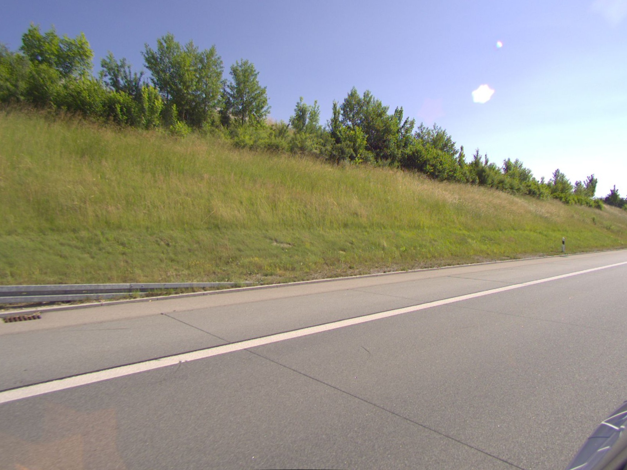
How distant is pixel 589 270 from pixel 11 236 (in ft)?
64.8

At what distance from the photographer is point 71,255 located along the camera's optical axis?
941cm

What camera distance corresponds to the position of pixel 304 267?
1270 centimetres

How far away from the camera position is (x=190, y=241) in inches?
470

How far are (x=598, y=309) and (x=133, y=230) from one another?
11633 mm

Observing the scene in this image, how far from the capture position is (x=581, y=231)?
141ft

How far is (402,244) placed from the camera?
18576 mm

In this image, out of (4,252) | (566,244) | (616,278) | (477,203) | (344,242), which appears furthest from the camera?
(477,203)

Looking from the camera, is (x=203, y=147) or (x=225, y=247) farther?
(x=203, y=147)

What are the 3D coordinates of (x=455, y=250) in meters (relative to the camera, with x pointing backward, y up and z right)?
(-20.58, -0.75, 7.40)

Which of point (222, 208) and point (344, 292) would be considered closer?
point (344, 292)

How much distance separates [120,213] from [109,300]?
4760mm

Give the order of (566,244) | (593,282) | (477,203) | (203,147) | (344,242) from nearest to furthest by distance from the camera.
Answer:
(593,282)
(344,242)
(203,147)
(566,244)
(477,203)

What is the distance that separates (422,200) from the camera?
26587 mm

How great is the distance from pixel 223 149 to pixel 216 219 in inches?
277

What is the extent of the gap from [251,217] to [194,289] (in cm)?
628

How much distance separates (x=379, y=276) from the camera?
43.2 feet

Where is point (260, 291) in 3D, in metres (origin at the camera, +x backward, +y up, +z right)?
(-9.59, -1.36, -1.32)

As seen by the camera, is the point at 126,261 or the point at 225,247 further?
the point at 225,247

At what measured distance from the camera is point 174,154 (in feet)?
56.7

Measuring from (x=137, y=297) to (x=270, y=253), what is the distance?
5.45m

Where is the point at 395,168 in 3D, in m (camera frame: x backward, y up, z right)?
(-31.85, 5.20, 6.70)

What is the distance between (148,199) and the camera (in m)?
13.4
